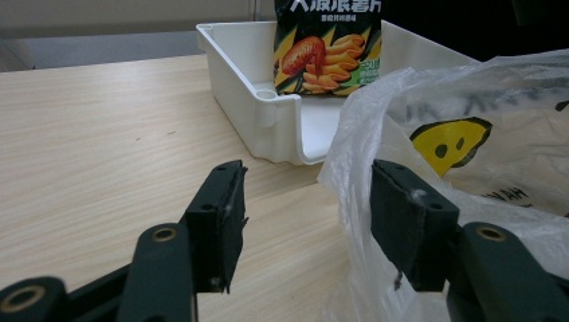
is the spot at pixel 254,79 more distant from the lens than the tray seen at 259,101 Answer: yes
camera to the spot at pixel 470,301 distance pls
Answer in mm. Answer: It's roughly 65 mm from the lens.
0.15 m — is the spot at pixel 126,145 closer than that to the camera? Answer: no
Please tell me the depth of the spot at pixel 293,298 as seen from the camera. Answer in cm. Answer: Roughly 19.1 cm from the viewpoint.
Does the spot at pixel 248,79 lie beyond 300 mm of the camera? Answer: yes
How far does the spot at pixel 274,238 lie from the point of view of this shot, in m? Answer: It's about 0.225 m away.
